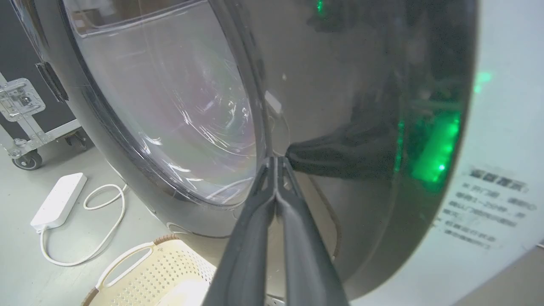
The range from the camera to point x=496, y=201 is 9.1cm.
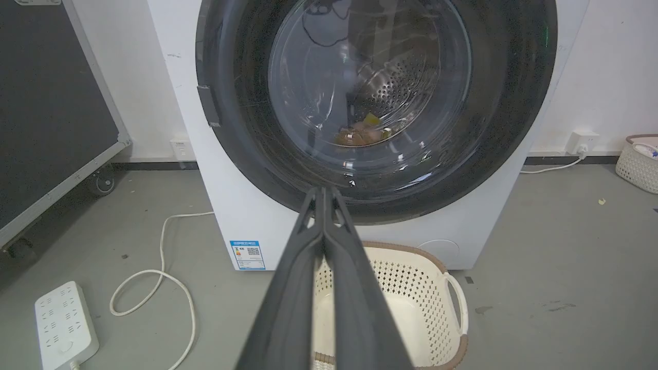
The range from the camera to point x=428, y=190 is 44.9cm.
